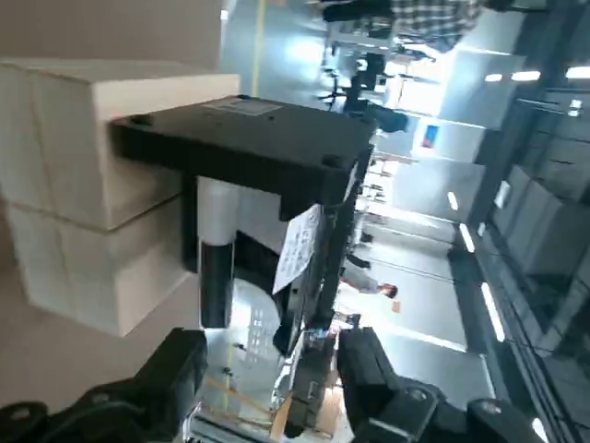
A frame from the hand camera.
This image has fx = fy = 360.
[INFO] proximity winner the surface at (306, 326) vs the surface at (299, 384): The surface at (306, 326)
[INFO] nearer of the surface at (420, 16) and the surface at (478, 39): The surface at (420, 16)
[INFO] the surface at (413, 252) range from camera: 7.02m
